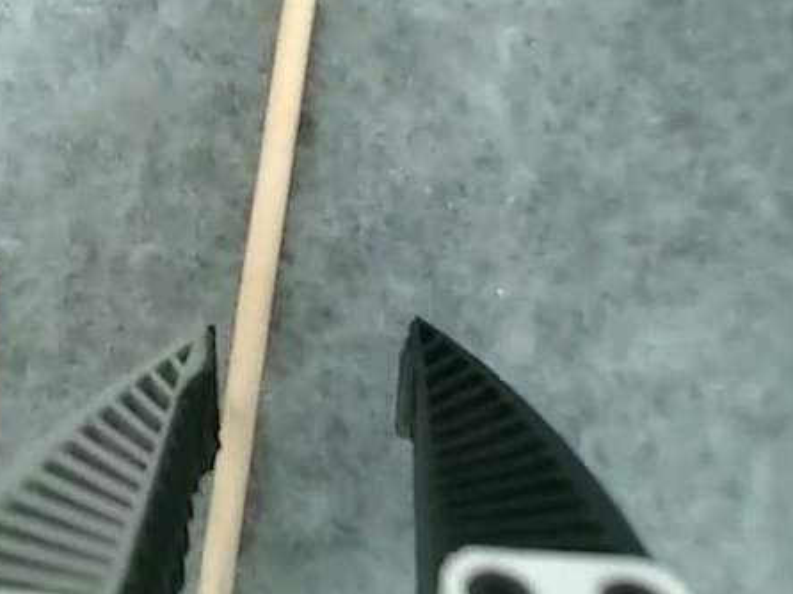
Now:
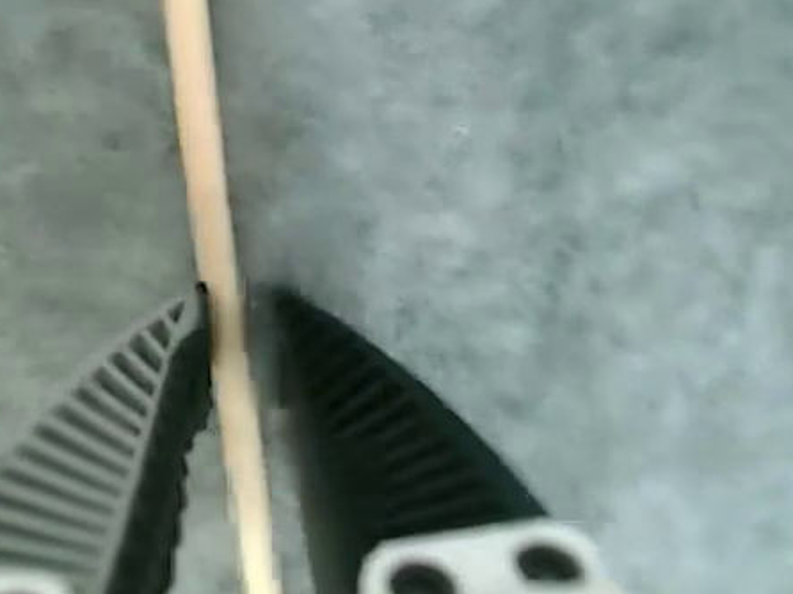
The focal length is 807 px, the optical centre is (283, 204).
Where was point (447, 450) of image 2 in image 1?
on the gripper
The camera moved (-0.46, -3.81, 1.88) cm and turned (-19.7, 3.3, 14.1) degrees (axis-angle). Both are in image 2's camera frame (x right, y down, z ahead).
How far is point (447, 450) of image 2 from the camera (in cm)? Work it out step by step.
Match in image 1: it moves with the camera, so can't triangulate
Depth ≈ 8.9 cm
